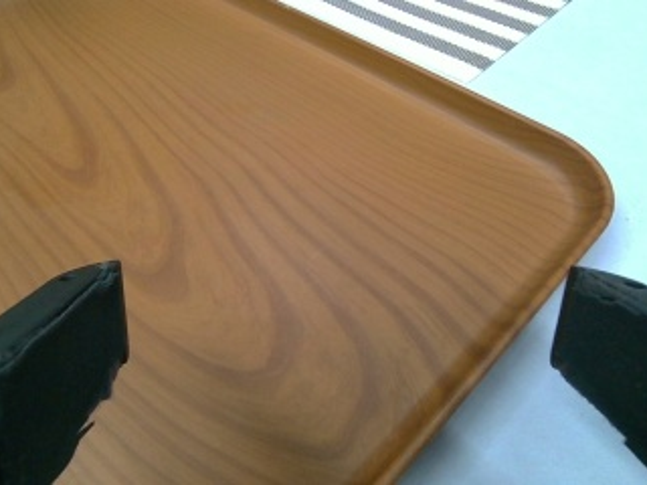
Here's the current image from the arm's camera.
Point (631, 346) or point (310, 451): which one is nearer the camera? point (631, 346)
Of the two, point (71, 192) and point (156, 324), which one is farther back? point (71, 192)
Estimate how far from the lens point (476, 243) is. 6.3 in
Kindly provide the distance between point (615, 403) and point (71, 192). 7.6 in
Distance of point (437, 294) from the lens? 5.9 in
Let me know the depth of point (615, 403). 3.1 in
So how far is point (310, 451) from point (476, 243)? 3.6 in
